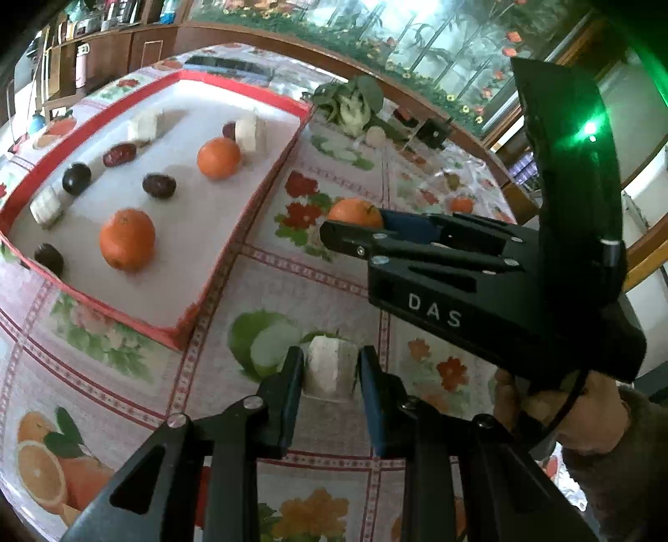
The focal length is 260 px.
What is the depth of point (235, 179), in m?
0.19
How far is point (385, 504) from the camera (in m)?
0.12
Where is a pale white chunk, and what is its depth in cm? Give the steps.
Location: (330, 368)
Endpoints: (326, 401), (334, 337)
Size in pixels = √((334 − 326)² + (401 − 337)²) = 64 px
True size ≈ 2.8 cm
Distance = focal length × true size / size in pixels = 260 × 2.8 / 64 = 11.4 cm
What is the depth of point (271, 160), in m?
0.22
